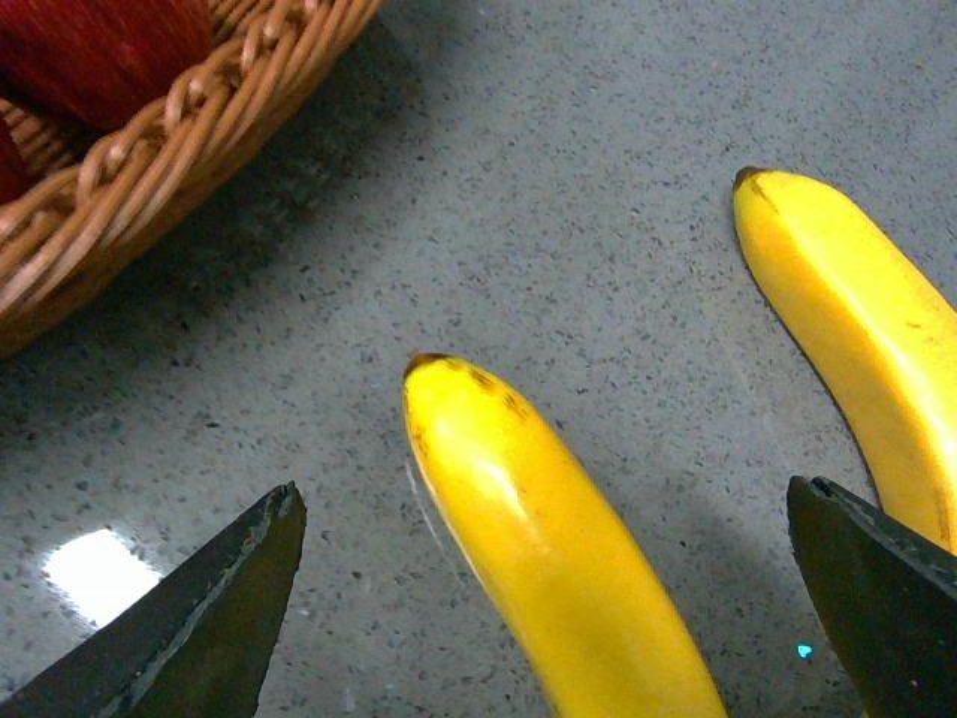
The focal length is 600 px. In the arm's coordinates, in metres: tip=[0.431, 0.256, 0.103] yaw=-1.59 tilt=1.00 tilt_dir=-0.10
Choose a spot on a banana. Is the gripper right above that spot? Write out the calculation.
Banana: at (557, 561)
Spot straight below the gripper: (486, 547)
Error right in the picture: about 0.016 m
Error up in the picture: about -0.004 m
Picture right, in the arm's axes = (cos(yaw), sin(yaw)) = (cos(-1.59), sin(-1.59)) = (-0.019, -1.000)
Picture up, in the arm's axes = (-sin(yaw), cos(yaw)) = (1.000, -0.019)
Move = error right * picture right + error up * picture up = 0.016 * (-0.019, -1.000) + (-0.004) * (1.000, -0.019) = (-0.004, -0.016) m
New position = tip + move = (0.431, 0.256) + (-0.004, -0.016) = (0.427, 0.240) m
Length of the move = sqrt((-0.004)^2 + (-0.016)^2) = 0.016 m
Lined up (within 0.02 m)? 0.016 < 0.02, so yes
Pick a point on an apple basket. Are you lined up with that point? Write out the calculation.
Apple basket: at (111, 193)
Spot straight below the gripper: (486, 547)
Error right in the picture: about -0.088 m
Error up in the picture: about 0.064 m
Picture right, in the arm's axes = (cos(yaw), sin(yaw)) = (cos(-1.59), sin(-1.59)) = (-0.019, -1.000)
Picture up, in the arm's axes = (-sin(yaw), cos(yaw)) = (1.000, -0.019)
Move = error right * picture right + error up * picture up = -0.088 * (-0.019, -1.000) + 0.064 * (1.000, -0.019) = (0.066, 0.087) m
New position = tip + move = (0.431, 0.256) + (0.066, 0.087) = (0.497, 0.343) m
Length of the move = sqrt(0.066^2 + 0.087^2) = 0.109 m
Lined up (within 0.02 m)? 0.109 >= 0.02, so no
